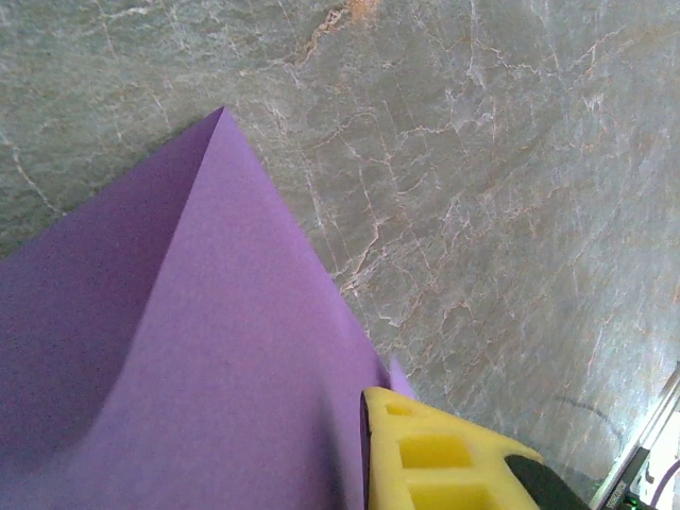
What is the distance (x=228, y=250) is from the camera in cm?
9.3

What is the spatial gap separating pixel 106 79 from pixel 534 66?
0.655 ft

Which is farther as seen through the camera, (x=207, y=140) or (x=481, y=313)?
(x=481, y=313)

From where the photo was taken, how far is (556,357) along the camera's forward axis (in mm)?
272

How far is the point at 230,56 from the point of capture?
0.344 ft

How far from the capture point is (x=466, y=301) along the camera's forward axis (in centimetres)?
19.1

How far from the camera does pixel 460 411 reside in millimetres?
199

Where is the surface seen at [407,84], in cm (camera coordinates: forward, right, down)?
(14.8, 2.6, -6.1)

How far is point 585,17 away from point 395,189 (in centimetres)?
19.1

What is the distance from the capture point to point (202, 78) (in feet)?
0.331

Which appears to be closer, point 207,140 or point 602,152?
point 207,140

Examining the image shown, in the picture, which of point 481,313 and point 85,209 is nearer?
point 85,209

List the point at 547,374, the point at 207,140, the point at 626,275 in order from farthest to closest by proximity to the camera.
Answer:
the point at 626,275
the point at 547,374
the point at 207,140

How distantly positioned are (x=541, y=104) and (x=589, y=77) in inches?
2.66

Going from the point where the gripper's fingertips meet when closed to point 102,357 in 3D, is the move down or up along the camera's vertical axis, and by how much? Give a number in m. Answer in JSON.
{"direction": "up", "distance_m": 0.019}

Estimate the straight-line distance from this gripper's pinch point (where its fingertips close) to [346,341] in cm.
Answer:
3.9

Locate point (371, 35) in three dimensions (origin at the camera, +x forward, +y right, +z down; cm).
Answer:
(13.5, 1.2, -7.1)

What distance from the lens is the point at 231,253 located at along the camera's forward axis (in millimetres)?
93

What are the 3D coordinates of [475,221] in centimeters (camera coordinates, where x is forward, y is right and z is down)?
(18.8, 6.3, -1.6)

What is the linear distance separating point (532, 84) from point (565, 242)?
0.338 ft

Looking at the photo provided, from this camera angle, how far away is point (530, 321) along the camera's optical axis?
0.785 feet

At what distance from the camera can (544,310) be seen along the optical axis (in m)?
0.250

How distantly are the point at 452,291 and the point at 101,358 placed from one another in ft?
0.480

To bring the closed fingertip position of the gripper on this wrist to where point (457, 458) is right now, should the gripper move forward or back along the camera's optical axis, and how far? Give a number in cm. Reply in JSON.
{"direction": "back", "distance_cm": 2.3}

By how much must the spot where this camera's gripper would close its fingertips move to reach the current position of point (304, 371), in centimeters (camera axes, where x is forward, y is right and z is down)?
(0.9, -0.9, -0.6)

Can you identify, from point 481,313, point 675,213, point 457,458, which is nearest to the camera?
point 457,458

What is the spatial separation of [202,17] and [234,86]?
17mm
